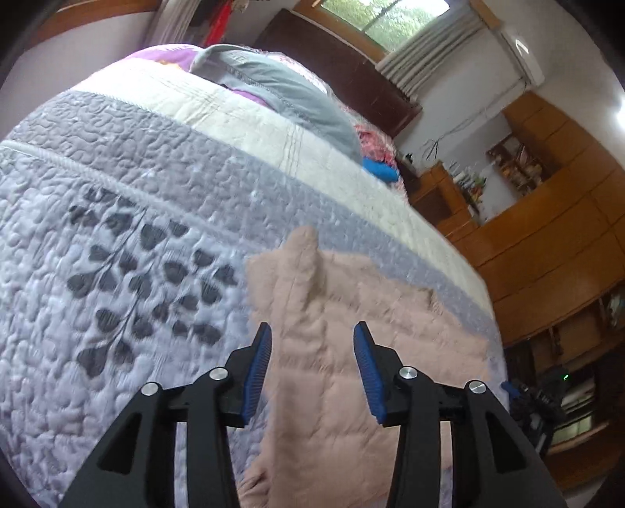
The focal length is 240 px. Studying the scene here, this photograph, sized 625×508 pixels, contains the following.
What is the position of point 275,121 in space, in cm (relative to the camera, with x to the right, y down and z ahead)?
(-7.1, -28.4, 40.8)

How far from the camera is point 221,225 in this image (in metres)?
0.230

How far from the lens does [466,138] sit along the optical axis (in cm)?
213.7

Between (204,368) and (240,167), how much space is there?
0.239 meters

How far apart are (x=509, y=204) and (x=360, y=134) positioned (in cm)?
211.3

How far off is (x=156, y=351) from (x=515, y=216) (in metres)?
2.327

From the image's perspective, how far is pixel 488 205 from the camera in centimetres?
229.9

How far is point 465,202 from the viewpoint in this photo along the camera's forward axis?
6.595 feet

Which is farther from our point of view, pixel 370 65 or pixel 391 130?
pixel 391 130

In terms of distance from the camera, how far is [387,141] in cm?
203.9

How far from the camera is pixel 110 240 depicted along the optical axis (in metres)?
0.151

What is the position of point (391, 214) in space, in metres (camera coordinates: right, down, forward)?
(0.174, -0.113, 0.497)

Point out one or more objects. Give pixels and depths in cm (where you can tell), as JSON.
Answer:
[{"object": "grey leaf-print quilt", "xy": [117, 273], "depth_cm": 14.7}, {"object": "beige quilted jacket", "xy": [348, 353]}]

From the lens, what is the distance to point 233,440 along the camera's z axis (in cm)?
14.4

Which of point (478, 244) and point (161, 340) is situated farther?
point (478, 244)

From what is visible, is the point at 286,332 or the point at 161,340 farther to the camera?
the point at 286,332

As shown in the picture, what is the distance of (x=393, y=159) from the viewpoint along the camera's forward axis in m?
1.447

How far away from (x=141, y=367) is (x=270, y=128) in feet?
1.354
